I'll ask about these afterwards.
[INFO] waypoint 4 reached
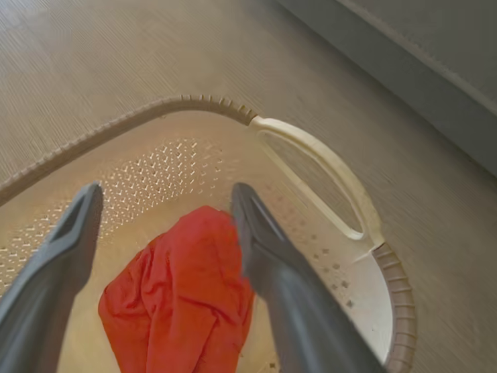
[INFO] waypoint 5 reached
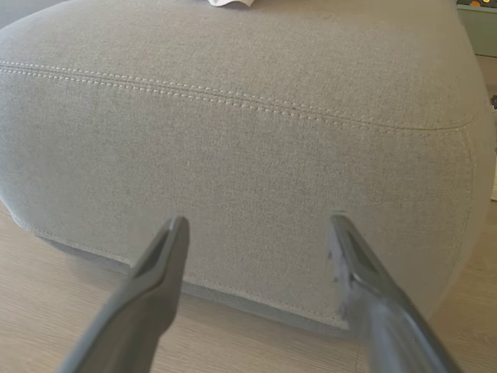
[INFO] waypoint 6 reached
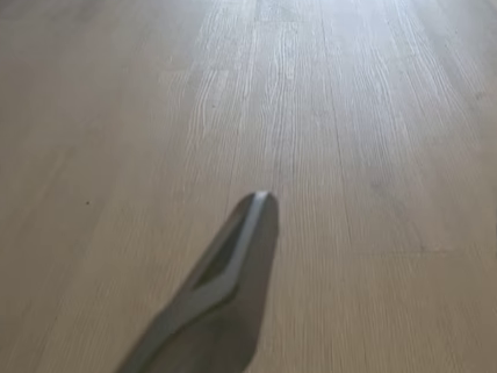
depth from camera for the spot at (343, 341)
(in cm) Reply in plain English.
From where the picture was taken, the spot at (343, 341) is about 68.2 cm away.

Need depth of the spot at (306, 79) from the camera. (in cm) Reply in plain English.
The camera sees the spot at (306, 79) at a depth of 121.6 cm.

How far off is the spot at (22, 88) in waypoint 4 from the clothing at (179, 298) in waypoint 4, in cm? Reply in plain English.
The 3D distance between the clothing at (179, 298) in waypoint 4 and the spot at (22, 88) in waypoint 4 comes to 33.6 cm.

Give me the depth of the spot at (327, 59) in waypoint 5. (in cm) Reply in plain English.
The spot at (327, 59) in waypoint 5 is at a depth of 29.3 cm.

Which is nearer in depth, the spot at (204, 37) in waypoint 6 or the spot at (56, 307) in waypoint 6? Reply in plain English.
Out of the spot at (204, 37) in waypoint 6 and the spot at (56, 307) in waypoint 6, closest to the camera is the spot at (56, 307) in waypoint 6.

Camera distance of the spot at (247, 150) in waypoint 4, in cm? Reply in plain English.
The depth at the spot at (247, 150) in waypoint 4 is 25.8 cm.

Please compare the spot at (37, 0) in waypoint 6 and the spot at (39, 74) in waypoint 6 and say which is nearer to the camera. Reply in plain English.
Of the spot at (37, 0) in waypoint 6 and the spot at (39, 74) in waypoint 6, the shallower in depth is the spot at (39, 74) in waypoint 6.

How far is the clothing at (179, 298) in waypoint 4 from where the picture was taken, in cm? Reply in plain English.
From where the picture was taken, the clothing at (179, 298) in waypoint 4 is about 27.6 cm away.

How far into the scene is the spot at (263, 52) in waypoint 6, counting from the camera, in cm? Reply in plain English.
From where the picture was taken, the spot at (263, 52) in waypoint 6 is about 133.4 cm away.

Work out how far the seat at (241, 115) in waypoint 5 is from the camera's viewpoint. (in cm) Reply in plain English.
From where the picture was taken, the seat at (241, 115) in waypoint 5 is about 28.6 cm away.

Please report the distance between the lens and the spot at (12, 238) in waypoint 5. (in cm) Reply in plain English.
The camera sees the spot at (12, 238) in waypoint 5 at a depth of 62.6 cm.

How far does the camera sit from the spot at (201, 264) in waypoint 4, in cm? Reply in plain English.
Looking through the camera, the spot at (201, 264) in waypoint 4 is about 28.5 cm away.

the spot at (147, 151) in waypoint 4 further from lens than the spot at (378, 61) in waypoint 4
No

